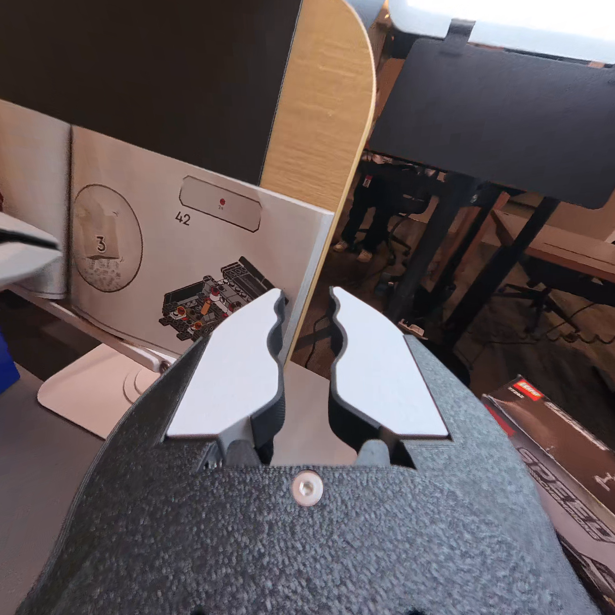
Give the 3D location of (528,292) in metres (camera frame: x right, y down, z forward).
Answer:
(1.874, -0.123, 2.183)

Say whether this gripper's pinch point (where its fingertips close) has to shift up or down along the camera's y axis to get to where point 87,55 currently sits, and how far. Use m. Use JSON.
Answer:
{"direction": "up", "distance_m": 0.144}

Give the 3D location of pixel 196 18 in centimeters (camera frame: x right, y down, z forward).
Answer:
(-5.8, -15.0, 13.4)

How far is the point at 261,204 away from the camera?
0.14 meters

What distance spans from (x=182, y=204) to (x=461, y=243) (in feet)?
5.49

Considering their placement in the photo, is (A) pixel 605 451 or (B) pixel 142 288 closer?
(B) pixel 142 288

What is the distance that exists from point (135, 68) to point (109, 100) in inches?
1.05

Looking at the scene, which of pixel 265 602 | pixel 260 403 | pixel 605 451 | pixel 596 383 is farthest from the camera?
pixel 596 383

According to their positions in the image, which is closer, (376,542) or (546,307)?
(376,542)

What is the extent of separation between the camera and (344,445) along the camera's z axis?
32.5cm

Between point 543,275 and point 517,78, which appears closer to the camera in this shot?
point 517,78

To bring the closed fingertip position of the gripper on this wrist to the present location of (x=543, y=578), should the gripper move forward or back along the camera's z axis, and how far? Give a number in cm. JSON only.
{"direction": "back", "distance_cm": 10.3}

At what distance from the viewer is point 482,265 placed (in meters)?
2.98

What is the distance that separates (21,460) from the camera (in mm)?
253

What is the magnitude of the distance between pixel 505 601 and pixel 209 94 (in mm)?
208

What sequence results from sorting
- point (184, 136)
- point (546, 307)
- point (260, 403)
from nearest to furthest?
point (260, 403) → point (184, 136) → point (546, 307)

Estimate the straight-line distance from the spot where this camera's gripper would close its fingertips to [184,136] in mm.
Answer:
116

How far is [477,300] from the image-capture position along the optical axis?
115.5cm

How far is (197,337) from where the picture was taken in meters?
0.17

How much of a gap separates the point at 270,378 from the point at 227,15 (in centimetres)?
17.9

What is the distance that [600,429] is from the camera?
1374 mm

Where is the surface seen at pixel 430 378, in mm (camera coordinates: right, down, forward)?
(37, 21, 78)

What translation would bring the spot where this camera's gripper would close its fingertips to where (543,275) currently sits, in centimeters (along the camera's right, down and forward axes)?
(109.1, -14.1, 104.8)

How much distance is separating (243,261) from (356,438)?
11.0 centimetres

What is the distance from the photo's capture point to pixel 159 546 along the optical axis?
0.04 meters

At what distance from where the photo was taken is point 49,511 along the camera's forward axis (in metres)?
0.23

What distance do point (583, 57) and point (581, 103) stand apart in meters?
0.03
